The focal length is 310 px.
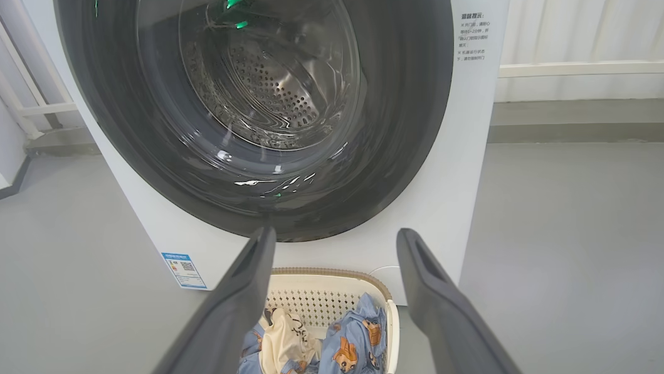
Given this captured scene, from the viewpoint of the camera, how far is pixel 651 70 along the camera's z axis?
109.6 cm

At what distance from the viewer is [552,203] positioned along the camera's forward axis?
849mm

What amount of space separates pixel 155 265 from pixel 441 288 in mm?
907

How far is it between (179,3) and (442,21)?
31.9cm

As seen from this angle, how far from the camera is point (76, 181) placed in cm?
134.7

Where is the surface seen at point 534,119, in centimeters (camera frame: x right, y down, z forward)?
(76.0, -25.2, 118.1)

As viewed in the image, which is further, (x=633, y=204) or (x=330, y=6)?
(x=633, y=204)

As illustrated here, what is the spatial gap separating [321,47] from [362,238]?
11.39 inches

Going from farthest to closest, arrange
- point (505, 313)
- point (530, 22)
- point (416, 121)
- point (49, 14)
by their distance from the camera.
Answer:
point (530, 22) → point (505, 313) → point (49, 14) → point (416, 121)

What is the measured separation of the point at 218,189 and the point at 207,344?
1.436 feet

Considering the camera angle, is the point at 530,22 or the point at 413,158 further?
the point at 530,22

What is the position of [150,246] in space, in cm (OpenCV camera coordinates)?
(-53.1, 17.4, 87.6)

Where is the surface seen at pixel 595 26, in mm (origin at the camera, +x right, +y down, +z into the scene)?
(919, -560, 1095)

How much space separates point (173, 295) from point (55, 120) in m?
1.71

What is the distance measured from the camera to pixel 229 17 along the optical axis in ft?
1.34

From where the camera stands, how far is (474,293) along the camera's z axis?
62.1cm

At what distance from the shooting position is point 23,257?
0.91 meters

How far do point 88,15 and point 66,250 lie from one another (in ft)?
2.83

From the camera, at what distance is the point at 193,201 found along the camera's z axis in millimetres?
488

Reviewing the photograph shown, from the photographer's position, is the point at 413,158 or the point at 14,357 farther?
the point at 14,357

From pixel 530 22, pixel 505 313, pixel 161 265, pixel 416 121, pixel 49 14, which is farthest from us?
pixel 530 22

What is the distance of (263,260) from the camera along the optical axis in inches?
3.67

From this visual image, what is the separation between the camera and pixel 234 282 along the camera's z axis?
0.08 metres
